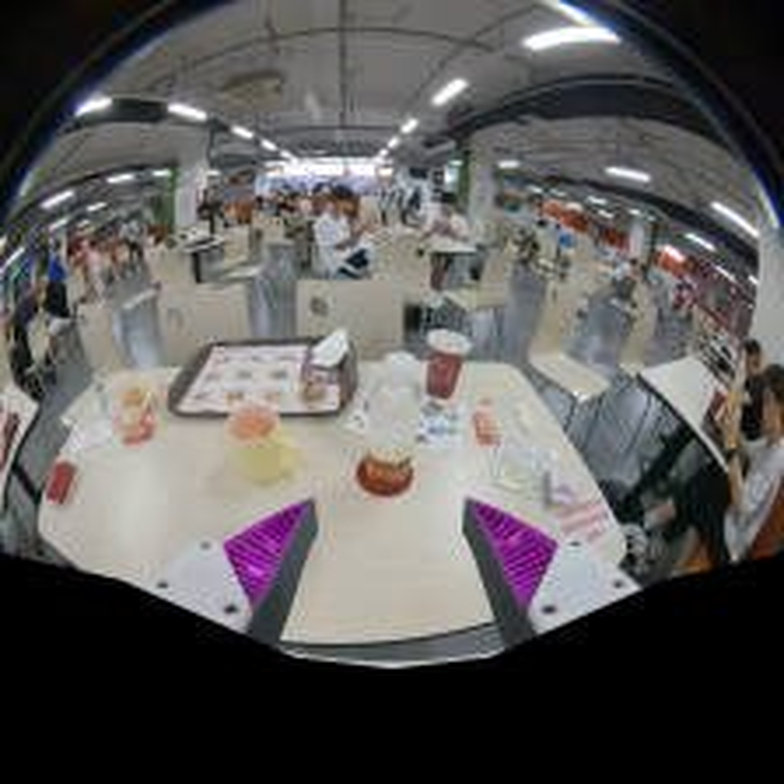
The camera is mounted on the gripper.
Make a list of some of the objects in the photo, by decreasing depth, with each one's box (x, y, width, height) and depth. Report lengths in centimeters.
1. beige chair: [206, 224, 42, 49]; 291.0 cm
2. beige chair: [444, 252, 74, 105]; 191.5 cm
3. beige chair: [612, 301, 46, 151]; 163.9 cm
4. beige chair: [528, 280, 81, 150]; 156.6 cm
5. beige chair: [298, 276, 104, 84]; 95.4 cm
6. beige chair: [158, 287, 94, 81]; 83.0 cm
7. white crumpled napkin: [312, 329, 38, 39]; 71.2 cm
8. brown serving tray: [168, 336, 189, 80]; 65.1 cm
9. dark red paper cup: [427, 329, 45, 70]; 57.8 cm
10. red packet: [472, 413, 28, 31]; 57.2 cm
11. red packet: [122, 424, 32, 20]; 46.1 cm
12. yellow mug: [228, 406, 73, 77]; 39.2 cm
13. clear plastic bottle: [368, 354, 56, 136]; 36.0 cm

